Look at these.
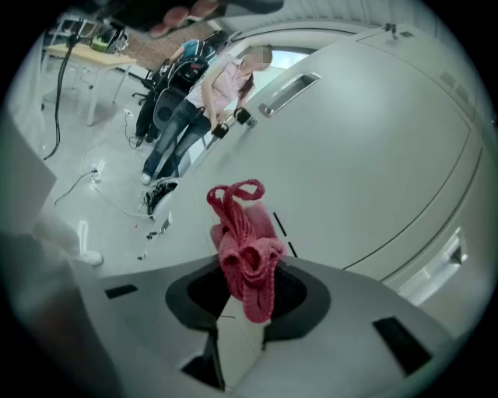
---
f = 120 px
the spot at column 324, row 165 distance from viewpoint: 11 cm
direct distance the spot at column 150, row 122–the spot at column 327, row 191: 196 cm
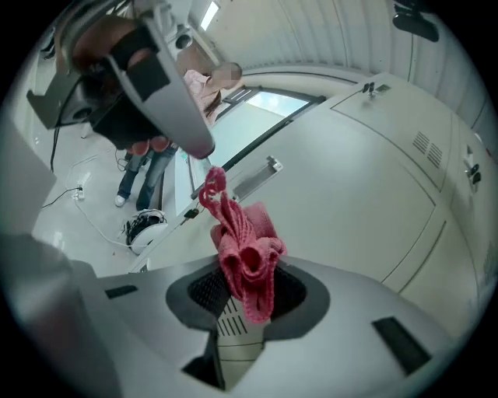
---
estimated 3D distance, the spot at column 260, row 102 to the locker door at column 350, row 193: 249 cm
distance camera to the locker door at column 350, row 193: 12 cm
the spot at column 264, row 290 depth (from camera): 7 cm
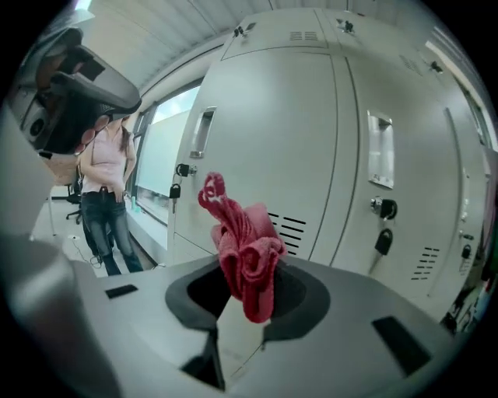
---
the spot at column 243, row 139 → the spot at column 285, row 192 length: 10 cm
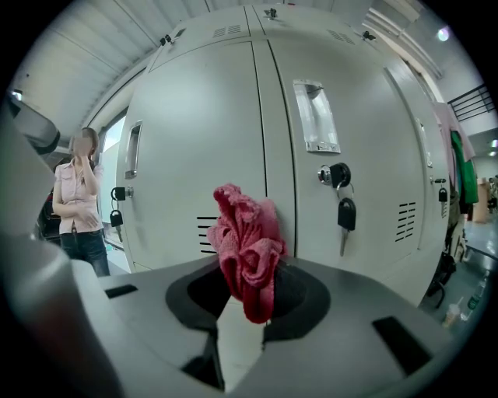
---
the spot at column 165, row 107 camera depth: 14 cm
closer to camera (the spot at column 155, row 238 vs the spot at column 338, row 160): the spot at column 338, row 160
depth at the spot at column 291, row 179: 12 cm
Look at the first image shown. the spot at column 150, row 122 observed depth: 111 cm
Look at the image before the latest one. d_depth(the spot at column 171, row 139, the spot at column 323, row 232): 130 cm
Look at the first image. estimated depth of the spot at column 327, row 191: 10 cm
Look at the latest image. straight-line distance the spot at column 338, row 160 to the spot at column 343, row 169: 4 cm
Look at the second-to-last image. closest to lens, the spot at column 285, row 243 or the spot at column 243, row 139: the spot at column 285, row 243
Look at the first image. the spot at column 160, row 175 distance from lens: 104 cm
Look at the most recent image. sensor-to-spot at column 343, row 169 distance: 8 cm
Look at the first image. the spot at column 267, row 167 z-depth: 14 cm
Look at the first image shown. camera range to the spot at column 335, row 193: 10 cm
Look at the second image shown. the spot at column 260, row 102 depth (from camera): 186 cm
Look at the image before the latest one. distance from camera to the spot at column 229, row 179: 18 cm
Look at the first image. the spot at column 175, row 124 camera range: 76 cm
